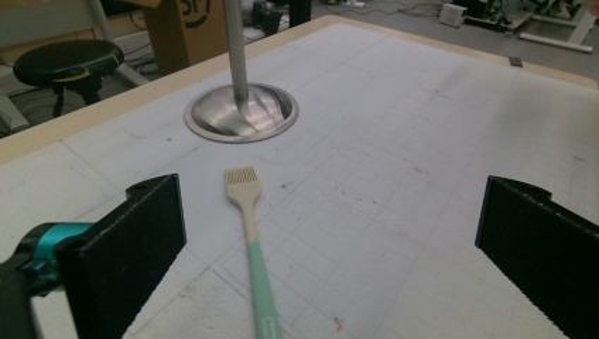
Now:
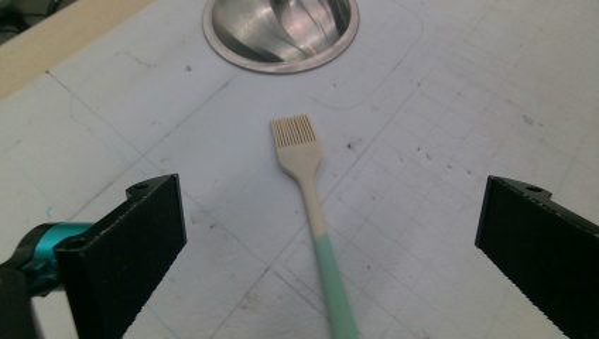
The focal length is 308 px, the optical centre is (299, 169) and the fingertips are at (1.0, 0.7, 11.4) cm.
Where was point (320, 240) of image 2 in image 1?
[252, 245]
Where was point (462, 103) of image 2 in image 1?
[370, 160]
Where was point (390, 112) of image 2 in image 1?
[316, 165]
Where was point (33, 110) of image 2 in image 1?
[41, 163]
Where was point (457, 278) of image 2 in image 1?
[362, 273]
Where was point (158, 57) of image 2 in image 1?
[148, 132]
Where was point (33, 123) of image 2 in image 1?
[39, 171]
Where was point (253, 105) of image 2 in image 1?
[214, 161]
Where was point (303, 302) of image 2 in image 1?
[233, 292]
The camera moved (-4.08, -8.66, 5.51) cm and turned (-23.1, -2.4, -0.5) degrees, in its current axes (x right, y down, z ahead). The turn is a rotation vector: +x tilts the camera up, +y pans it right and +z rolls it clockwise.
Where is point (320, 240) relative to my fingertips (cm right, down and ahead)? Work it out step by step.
Match in image 1: (252, 245)
Lens distortion: small
Corrected for the turn = (252, 245) rotated by (23.1, 2.4, 0.5) degrees = (266, 118)
Disparity in y = 118 − 240 = -122 px
Pixels from centre = 118 − 169 = -51 px
Depth = (focal length × move down − pixels from centre × move ahead) / disparity = (308 × (-8.66) − (-51) × 5.51) / (-122) = (-2667.28 − (-281.01)) / (-122) = -2386.27 / (-122) = 19.6 cm
Right of the camera = (x − centre x) × depth / focal length = (320 − 299) × 19.6 / 308 = 1.3 cm
Down from the camera = (y − centre y) × depth / focal length = (240 − 169) × 19.6 / 308 = 4.5 cm
From the fingertips = (right, down, depth) − fingertips = (1.3, 4.5, 19.6) − (1.0, 0.7, 11.4) = (0.3, 3.8, 8.2) cm
Is that point where the fingertips would close? no
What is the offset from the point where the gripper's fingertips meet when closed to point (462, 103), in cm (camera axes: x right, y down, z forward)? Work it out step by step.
Match in image 1: (370, 160)
Lens distortion: small
Corrected for the turn = (370, 160) rotated by (23.1, 2.4, 0.5) degrees = (393, 27)
Disparity in y = 27 − 103 = -76 px
Pixels from centre = 27 − 169 = -142 px
Depth = (focal length × move down − pixels from centre × move ahead) / disparity = (308 × (-8.66) − (-142) × 5.51) / (-76) = (-2667.28 − (-782.42)) / (-76) = -1884.86 / (-76) = 24.8 cm
Right of the camera = (x − centre x) × depth / focal length = (462 − 299) × 24.8 / 308 = 13.1 cm
Down from the camera = (y − centre y) × depth / focal length = (103 − 169) × 24.8 / 308 = -5.3 cm
From the fingertips = (right, down, depth) − fingertips = (13.1, -5.3, 24.8) − (1.0, 0.7, 11.4) = (12.1, -6.0, 13.4) cm
Is that point where the fingertips would close? no
